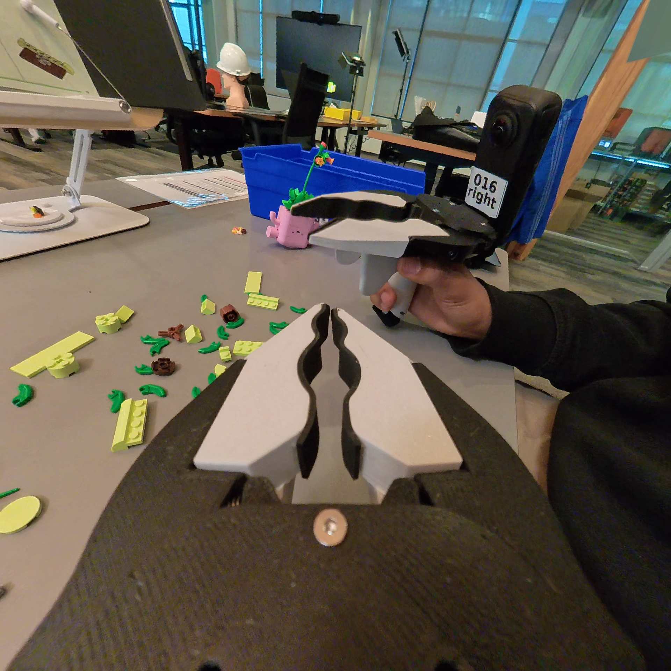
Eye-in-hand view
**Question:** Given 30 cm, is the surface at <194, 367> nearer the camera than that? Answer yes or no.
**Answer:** Yes.

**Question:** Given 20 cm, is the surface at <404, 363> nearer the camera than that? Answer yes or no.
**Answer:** Yes.

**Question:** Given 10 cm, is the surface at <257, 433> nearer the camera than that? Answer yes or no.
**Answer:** Yes.

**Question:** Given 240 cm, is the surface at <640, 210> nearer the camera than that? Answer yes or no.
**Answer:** No.

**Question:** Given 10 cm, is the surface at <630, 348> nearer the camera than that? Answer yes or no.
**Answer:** No.

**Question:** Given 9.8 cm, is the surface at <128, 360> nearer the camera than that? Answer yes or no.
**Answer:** No.

